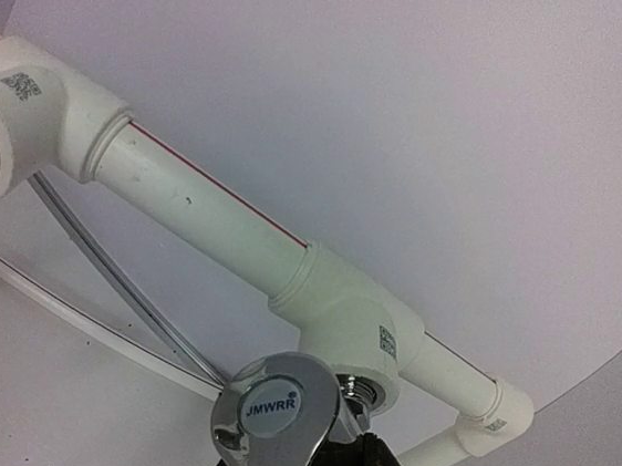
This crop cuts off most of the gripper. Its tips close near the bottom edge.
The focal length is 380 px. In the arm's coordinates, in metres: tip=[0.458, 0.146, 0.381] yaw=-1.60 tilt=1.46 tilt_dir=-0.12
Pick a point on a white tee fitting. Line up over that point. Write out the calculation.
White tee fitting: pixel (345, 327)
Going straight down, the gripper lands: below the image
Offset right in the image ≈ 0.010 m
Offset up in the image ≈ 0.052 m
Image right, in the arm's axes = (cos(yaw), sin(yaw)) = (cos(-1.60), sin(-1.60)) = (-0.029, -1.000)
Image up, in the arm's axes = (-sin(yaw), cos(yaw)) = (1.000, -0.029)
Move = offset right * image right + offset up * image up = 0.010 * (-0.029, -1.000) + 0.052 * (1.000, -0.029) = (0.052, -0.012) m
Target = tip + move = (0.458, 0.146) + (0.052, -0.012) = (0.510, 0.134) m
Distance to move = sqrt(0.052^2 + (-0.012)^2) = 0.053 m
Already lined up (within 0.02 m)? 0.053 >= 0.02, so no
